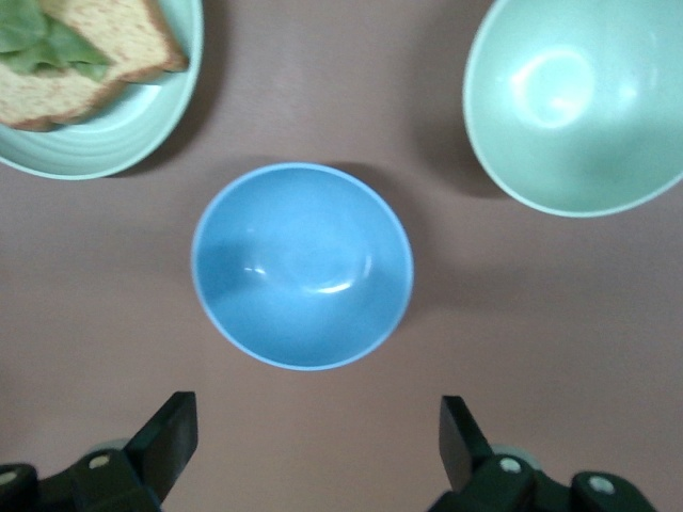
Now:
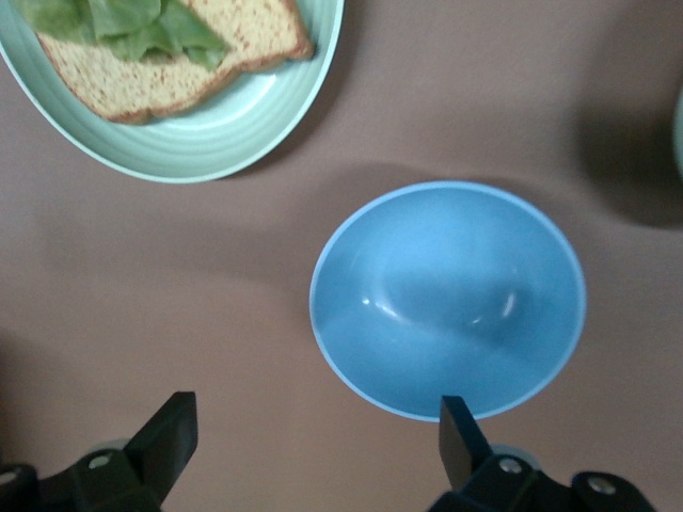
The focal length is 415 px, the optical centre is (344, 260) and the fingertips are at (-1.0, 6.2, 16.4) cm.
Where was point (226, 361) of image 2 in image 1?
[145, 344]
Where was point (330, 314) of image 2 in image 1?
[218, 288]
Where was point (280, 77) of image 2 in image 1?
[163, 86]
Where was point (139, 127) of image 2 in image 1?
[43, 133]
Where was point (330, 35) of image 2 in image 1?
[192, 50]
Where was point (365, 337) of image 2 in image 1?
[252, 306]
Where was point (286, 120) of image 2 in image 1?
[167, 121]
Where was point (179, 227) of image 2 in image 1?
[88, 221]
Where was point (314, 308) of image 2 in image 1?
[197, 280]
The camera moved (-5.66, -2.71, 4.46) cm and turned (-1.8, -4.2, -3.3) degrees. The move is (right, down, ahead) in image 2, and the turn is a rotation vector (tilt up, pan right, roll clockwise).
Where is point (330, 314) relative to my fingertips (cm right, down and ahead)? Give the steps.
Match in image 1: (218, 288)
Lens distortion: small
With the camera's turn undone = (218, 288) rotated by (1.8, 4.2, 3.3) degrees = (250, 268)
Parallax in x = 250 - 330 = -80 px
Pixels from centre = 250 - 344 = -94 px
Depth = (focal length · move right - pixels from centre · move ahead) / parallax = (415 · (-5.66) - (-94) · 4.46) / (-80) = (-2348.9 - (-419.24)) / (-80) = -1929.66 / (-80) = 24.1 cm
Right of the camera = (x - centre x) · depth / focal length = (330 - 344) · 24.1 / 415 = -0.8 cm
Down from the camera = (y - centre y) · depth / focal length = (314 - 260) · 24.1 / 415 = 3.1 cm
From the fingertips = (right, down, depth) - fingertips = (-0.8, 3.1, 24.1) - (-1.0, 6.2, 16.4) = (0.2, -3.1, 7.7) cm
Between the fingers? no
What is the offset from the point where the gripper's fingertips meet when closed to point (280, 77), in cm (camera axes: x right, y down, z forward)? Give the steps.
Match in image 1: (163, 86)
Lens distortion: small
With the camera's turn undone = (163, 86) rotated by (1.8, 4.2, 3.3) degrees = (206, 66)
Parallax in x = 206 - 280 = -74 px
Pixels from centre = 206 - 344 = -138 px
Depth = (focal length · move right - pixels from centre · move ahead) / parallax = (415 · (-5.66) - (-138) · 4.46) / (-74) = (-2348.9 - (-615.48)) / (-74) = -1733.42 / (-74) = 23.4 cm
Right of the camera ≈ -3.7 cm
Down from the camera ≈ -10.5 cm
From the fingertips = (right, down, depth) - fingertips = (-3.7, -10.5, 23.4) - (-1.0, 6.2, 16.4) = (-2.7, -16.7, 7.0) cm
Between the fingers? no
